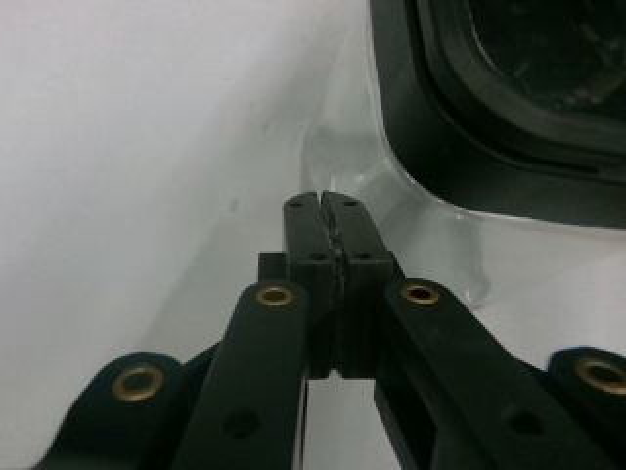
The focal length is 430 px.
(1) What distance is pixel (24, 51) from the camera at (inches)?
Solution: around 5.8 in
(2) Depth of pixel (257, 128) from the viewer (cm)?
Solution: around 16.1 cm
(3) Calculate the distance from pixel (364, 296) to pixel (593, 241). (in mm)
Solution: around 148 mm
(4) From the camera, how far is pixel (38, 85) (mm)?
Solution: around 142 mm
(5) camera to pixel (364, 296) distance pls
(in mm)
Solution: around 83 mm
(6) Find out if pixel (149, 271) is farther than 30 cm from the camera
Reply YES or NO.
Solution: NO
